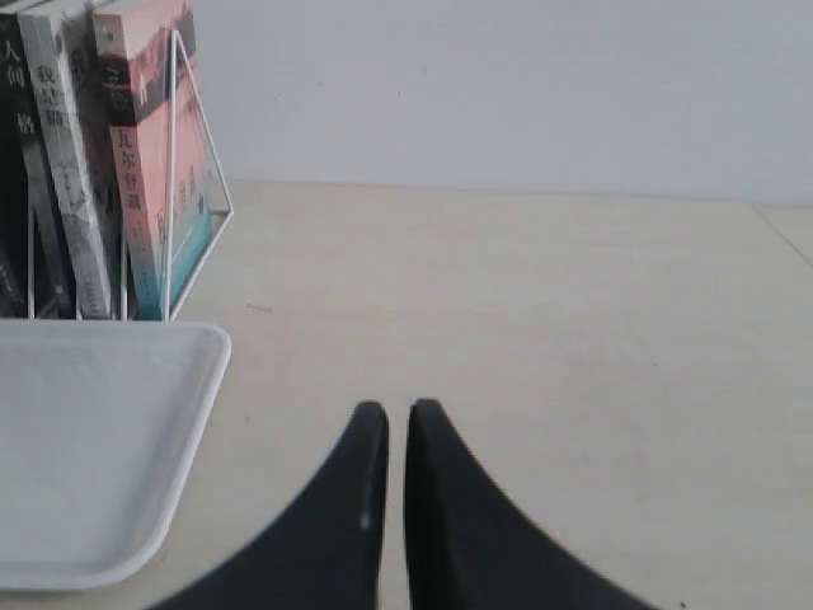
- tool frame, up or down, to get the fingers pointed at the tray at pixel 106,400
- Down.
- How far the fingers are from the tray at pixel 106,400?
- ~32.7 cm.
